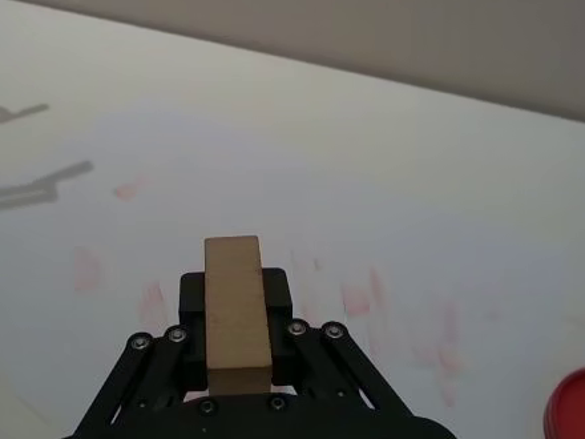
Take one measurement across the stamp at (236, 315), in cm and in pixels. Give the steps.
True size ≈ 1.7 cm
Endpoints: (205, 317), (267, 314)
Apparent size = √((267 − 205)² + (317 − 314)²) = 62 px
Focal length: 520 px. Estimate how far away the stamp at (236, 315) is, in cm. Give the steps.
Distance = focal length × true size / apparent size = 520 × 1.7 / 62 = 14.3 cm
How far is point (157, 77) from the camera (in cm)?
41.4
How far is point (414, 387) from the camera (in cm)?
21.4
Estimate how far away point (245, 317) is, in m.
0.144
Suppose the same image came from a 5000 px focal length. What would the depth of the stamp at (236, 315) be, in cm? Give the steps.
Distance = focal length × true size / apparent size = 5000 × 1.7 / 62 = 137.1 cm
